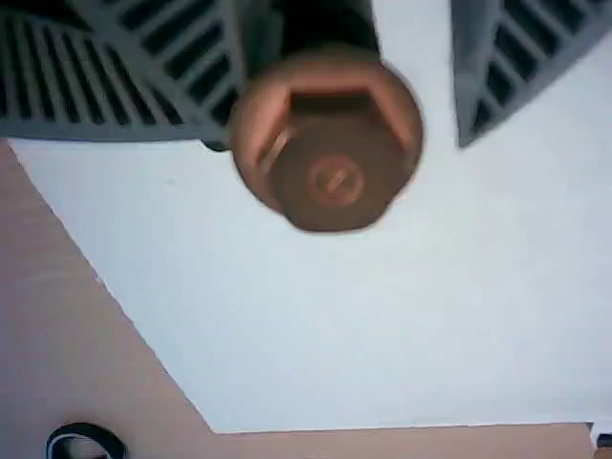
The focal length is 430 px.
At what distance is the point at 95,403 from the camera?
20.2 centimetres

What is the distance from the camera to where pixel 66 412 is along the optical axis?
195 mm

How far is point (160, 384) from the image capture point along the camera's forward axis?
0.715 ft

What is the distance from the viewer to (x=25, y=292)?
0.213 metres

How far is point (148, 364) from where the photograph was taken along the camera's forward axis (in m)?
0.220

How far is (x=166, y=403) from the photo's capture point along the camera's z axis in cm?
21.5

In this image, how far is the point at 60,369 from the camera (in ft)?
0.665

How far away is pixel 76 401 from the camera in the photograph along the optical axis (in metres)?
0.199
